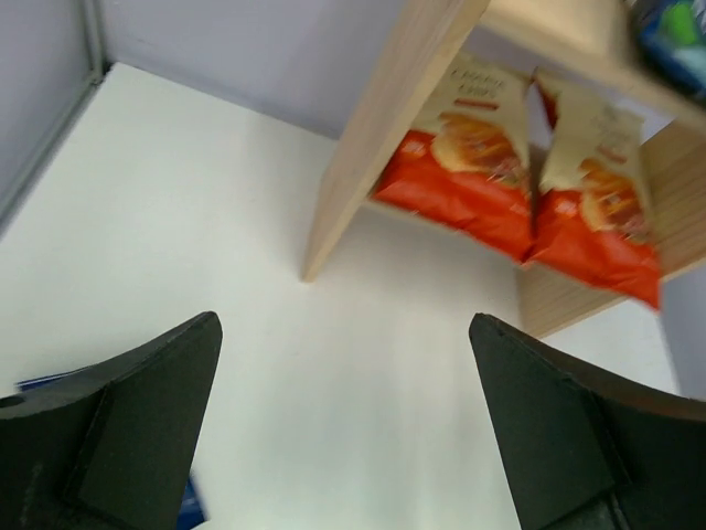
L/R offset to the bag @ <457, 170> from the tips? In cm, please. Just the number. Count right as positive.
10.5

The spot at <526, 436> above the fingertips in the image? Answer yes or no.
no

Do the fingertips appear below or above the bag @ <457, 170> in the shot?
below

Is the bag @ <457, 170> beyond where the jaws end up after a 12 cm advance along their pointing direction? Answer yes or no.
yes

